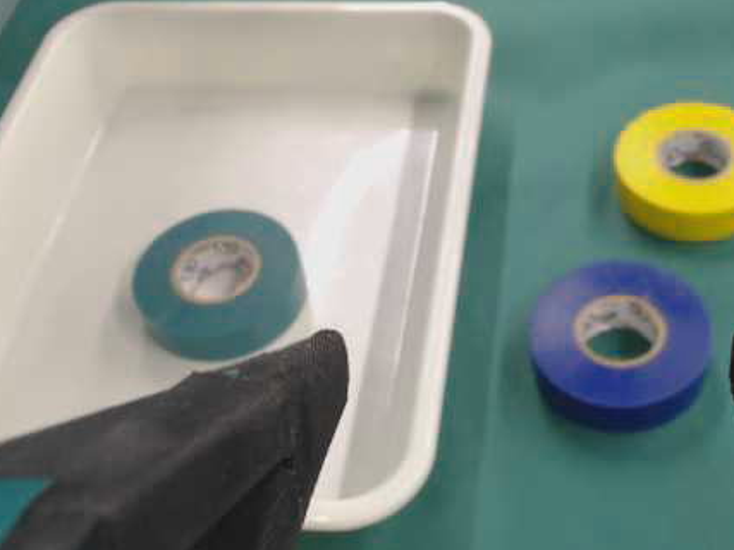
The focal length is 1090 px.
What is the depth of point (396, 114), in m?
0.56
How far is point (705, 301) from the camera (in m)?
0.48
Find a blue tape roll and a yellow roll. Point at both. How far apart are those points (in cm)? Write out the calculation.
Blue tape roll: at (609, 392), depth ≈ 42.7 cm
Yellow roll: at (697, 164), depth ≈ 52.8 cm
Offset in the image plane ≈ 11.5 cm
Depth offset = 52.8 - 42.7 = 10.1 cm
Total distance = sqrt(offset in the image plane^2 + depth offset^2) = sqrt(11.5^2 + 10.1^2) = 15.3 cm
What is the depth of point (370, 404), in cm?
44.8
